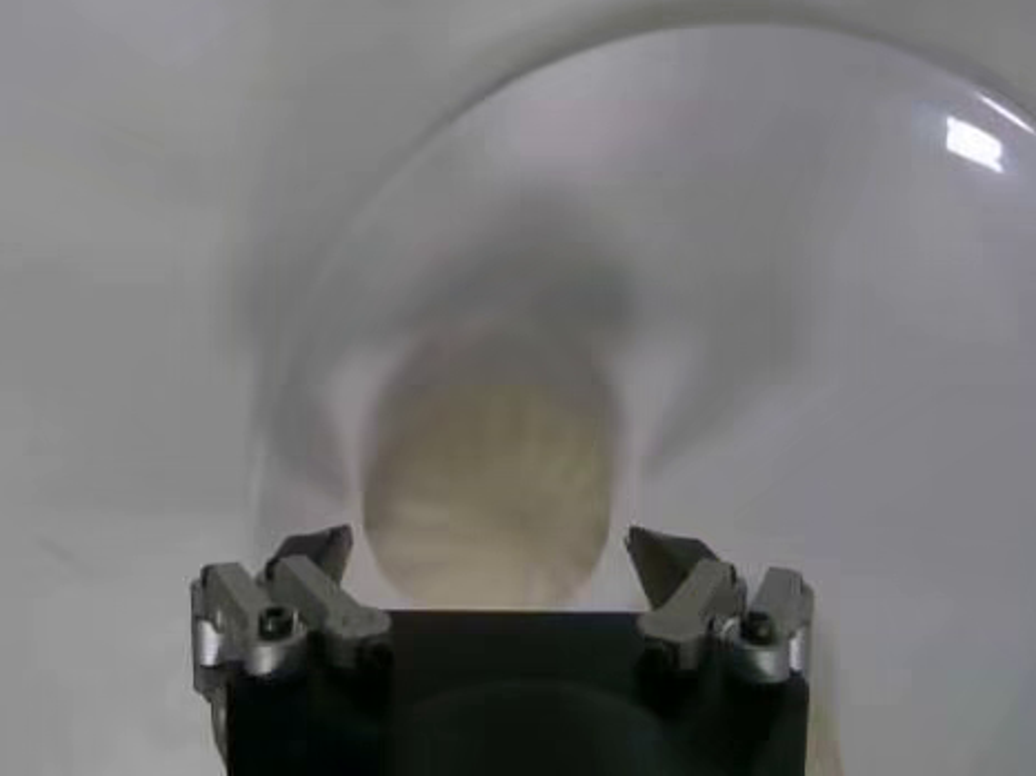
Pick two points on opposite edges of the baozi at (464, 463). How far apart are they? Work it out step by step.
Real span ≈ 8.6 cm
Edge pixels: (368, 459), (617, 471)
Span in the image = √((617 − 368)² + (471 − 459)²) = 249 px
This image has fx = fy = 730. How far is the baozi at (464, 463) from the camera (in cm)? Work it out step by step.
Depth = focal length × real span / span in the image = 730 × 8.6 / 249 = 25.2 cm
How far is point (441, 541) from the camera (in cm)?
25.2
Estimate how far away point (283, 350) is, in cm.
25.4
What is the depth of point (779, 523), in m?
0.25
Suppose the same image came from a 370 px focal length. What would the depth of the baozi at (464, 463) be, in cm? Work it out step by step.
Depth = focal length × real span / span in the image = 370 × 8.6 / 249 = 12.8 cm
